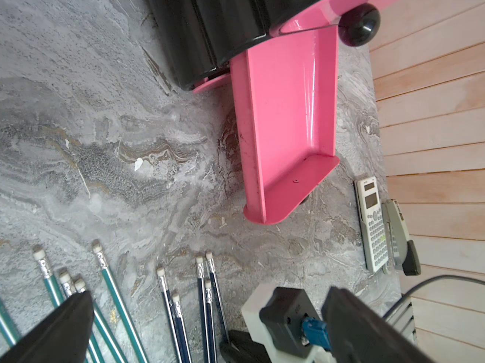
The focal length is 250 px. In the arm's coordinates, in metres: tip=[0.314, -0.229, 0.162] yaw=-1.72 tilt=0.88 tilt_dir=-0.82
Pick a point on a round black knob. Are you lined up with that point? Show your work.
Round black knob: at (360, 21)
Where the gripper would land if lowered straight down: (106, 248)
Error right in the picture: about 0.141 m
Error up in the picture: about 0.167 m
Picture right, in the arm's axes = (cos(yaw), sin(yaw)) = (cos(-1.72), sin(-1.72)) = (-0.149, -0.989)
Picture up, in the arm's axes = (-sin(yaw), cos(yaw)) = (0.989, -0.149)
Move = error right * picture right + error up * picture up = 0.141 * (-0.149, -0.989) + 0.167 * (0.989, -0.149) = (0.144, -0.164) m
Goal = tip + move = (0.314, -0.229) + (0.144, -0.164) = (0.458, -0.393) m
Length of the move = sqrt(0.144^2 + (-0.164)^2) = 0.218 m
Lined up (within 0.02 m)? 0.218 >= 0.02, so no
